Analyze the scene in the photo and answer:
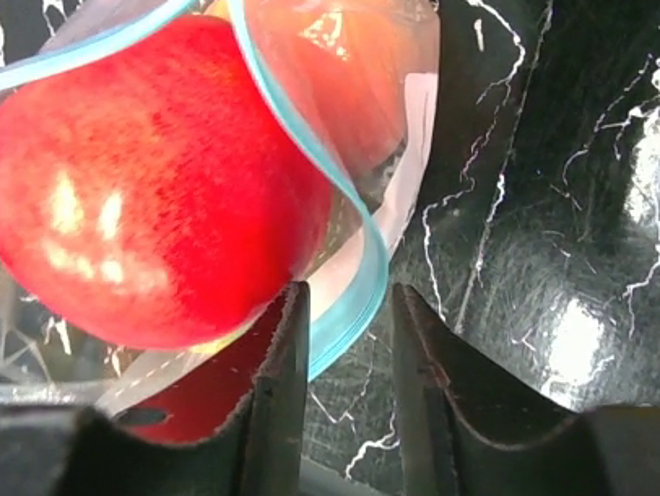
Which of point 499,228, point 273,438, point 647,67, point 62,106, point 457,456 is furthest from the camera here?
point 499,228

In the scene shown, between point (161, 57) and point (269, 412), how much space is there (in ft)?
0.24

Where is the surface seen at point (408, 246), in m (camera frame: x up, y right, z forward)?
(0.001, 0.032, 0.255)

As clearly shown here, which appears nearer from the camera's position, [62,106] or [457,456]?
[457,456]

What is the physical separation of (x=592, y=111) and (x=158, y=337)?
0.17 meters

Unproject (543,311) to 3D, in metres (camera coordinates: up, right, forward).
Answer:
(-0.024, 0.081, 0.240)

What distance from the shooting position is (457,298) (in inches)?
9.92

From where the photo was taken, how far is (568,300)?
235 millimetres

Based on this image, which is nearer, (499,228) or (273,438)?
(273,438)

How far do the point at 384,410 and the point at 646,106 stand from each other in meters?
0.16

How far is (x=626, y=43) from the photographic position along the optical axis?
0.21 meters

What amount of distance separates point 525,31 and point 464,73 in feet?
0.09

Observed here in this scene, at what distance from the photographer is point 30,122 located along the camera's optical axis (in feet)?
0.39

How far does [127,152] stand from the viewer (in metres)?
0.12

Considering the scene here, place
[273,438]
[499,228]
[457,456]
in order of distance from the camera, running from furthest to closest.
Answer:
[499,228], [273,438], [457,456]

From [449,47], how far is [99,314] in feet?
0.53

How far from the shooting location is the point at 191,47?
124 mm

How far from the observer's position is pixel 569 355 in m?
0.24

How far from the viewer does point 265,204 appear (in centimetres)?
13.0

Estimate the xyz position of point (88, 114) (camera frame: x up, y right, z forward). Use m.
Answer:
(0.025, -0.044, 0.117)

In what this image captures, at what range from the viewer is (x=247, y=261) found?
132mm

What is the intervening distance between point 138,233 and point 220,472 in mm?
73

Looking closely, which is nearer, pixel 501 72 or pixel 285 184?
pixel 285 184
